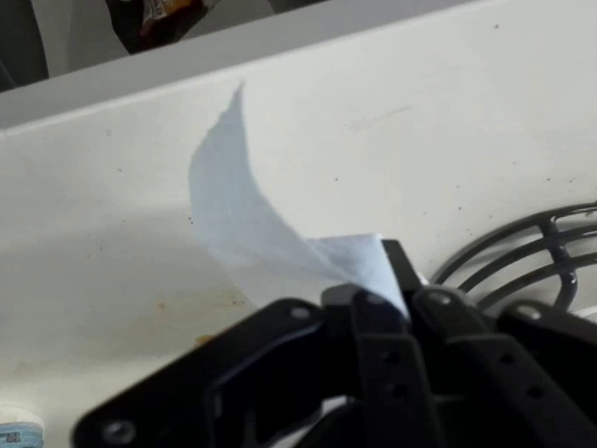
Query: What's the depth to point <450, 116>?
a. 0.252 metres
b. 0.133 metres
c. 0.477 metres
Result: a.
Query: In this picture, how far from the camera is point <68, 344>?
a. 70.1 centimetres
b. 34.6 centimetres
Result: b.
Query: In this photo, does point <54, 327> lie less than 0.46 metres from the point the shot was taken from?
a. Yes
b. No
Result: a.
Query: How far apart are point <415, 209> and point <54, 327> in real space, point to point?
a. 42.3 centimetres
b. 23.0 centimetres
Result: b.
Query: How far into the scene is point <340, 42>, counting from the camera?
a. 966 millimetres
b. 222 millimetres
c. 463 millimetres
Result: b.
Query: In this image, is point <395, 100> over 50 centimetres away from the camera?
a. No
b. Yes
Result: a.
